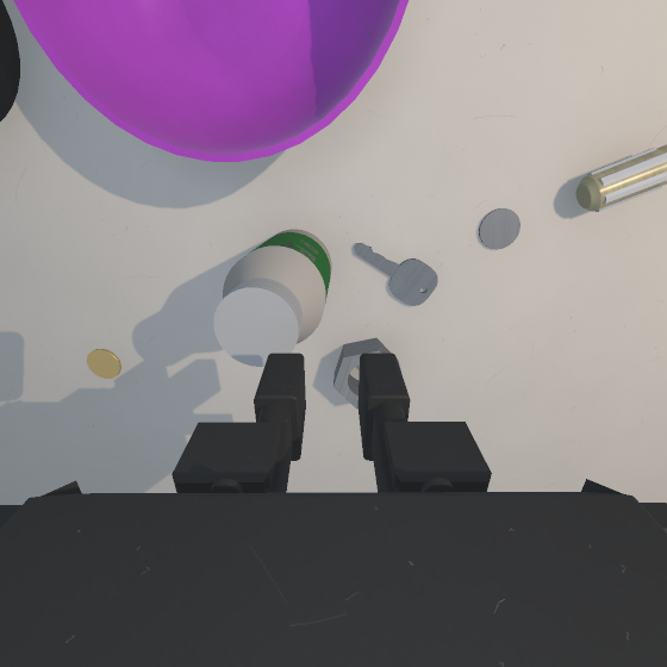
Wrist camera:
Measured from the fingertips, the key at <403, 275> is 12 cm away.
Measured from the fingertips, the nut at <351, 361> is 11 cm away.
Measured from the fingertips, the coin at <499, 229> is 15 cm away.
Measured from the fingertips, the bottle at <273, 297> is 3 cm away.
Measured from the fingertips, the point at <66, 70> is 16 cm away.
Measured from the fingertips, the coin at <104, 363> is 21 cm away.
